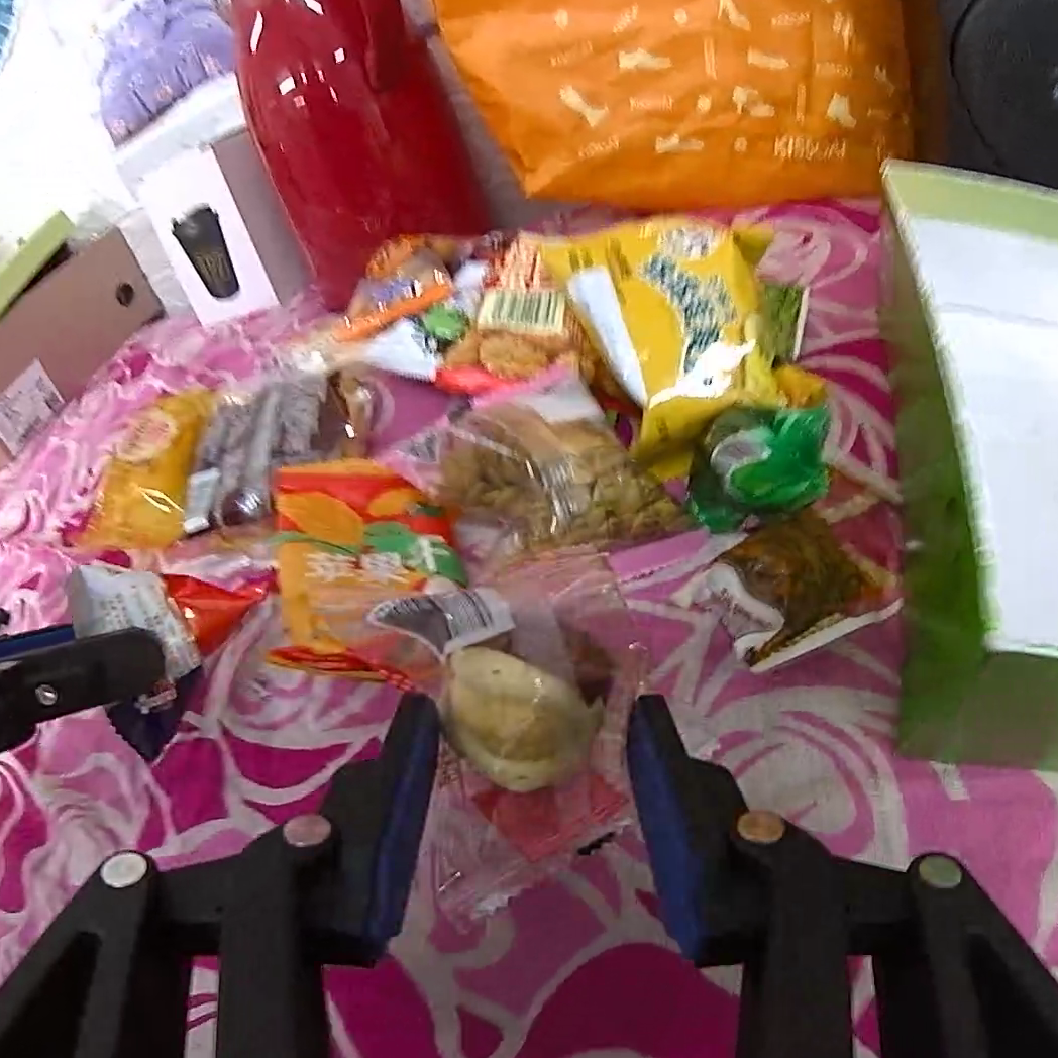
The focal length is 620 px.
What depth would a depth sensor at the camera report for the green box?
A: 123 millimeters
B: 78 millimeters
A
What's the actual width across the pale yellow pastry?
A: 75 millimeters
B: 47 millimeters
C: 29 millimeters
C
Let me check the distance from the pale yellow pastry at (522, 718) to the green box at (941, 526).
A: 411 millimeters
B: 811 millimeters
C: 106 millimeters
D: 208 millimeters
C
